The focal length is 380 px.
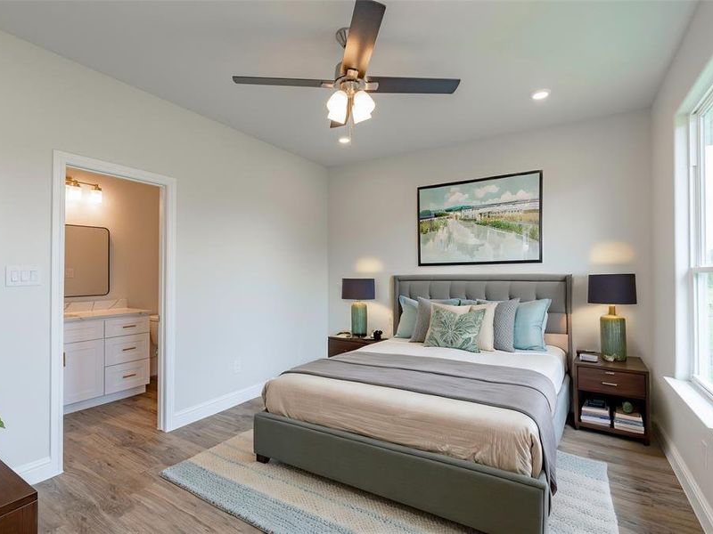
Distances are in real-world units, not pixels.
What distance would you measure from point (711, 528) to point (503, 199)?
288 centimetres

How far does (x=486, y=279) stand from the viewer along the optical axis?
4.02 m

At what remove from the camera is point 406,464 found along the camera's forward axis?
2055 millimetres

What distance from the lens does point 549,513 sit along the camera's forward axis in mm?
1988

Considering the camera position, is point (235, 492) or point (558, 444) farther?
point (558, 444)

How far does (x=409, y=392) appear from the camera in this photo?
7.37 feet

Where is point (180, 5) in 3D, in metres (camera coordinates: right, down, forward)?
(-0.95, -1.42, 2.05)

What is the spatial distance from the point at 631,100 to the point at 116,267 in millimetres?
5628

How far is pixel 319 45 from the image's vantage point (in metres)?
2.42

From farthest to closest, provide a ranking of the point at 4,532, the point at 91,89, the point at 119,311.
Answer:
1. the point at 119,311
2. the point at 91,89
3. the point at 4,532

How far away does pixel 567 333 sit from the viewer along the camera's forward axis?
3638 mm

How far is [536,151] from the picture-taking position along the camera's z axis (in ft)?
12.7

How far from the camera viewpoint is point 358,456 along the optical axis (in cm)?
221

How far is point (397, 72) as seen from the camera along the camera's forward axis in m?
2.76

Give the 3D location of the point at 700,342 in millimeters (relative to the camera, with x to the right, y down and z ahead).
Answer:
(2158, 472, 2467)

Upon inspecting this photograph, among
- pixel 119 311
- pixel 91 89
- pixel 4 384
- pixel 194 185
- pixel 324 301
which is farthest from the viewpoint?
pixel 324 301

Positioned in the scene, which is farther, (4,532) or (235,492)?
(235,492)

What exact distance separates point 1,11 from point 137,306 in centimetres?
332

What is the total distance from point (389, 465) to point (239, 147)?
128 inches

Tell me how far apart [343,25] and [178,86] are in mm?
1516

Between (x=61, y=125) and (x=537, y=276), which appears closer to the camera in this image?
(x=61, y=125)

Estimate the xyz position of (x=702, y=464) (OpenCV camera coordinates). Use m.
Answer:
(1.84, 1.05, 2.09)

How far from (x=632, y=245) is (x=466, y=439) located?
104 inches
